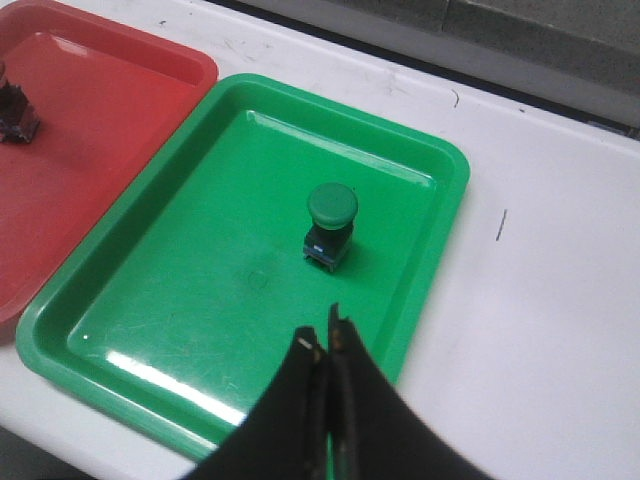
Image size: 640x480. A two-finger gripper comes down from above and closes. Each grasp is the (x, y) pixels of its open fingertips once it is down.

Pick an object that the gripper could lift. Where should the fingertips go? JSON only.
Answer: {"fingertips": [[291, 219], [367, 230]]}

